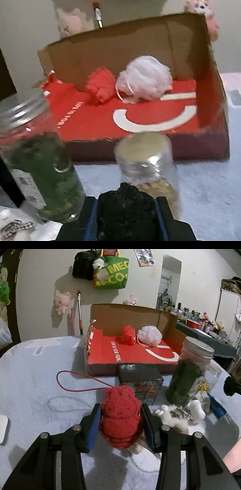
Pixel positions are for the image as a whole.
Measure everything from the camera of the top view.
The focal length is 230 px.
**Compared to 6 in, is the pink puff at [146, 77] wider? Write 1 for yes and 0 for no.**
0

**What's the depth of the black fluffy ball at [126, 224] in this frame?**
Close to 4.0 in.

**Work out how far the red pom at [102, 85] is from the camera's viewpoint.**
It's roughly 16.3 in from the lens.

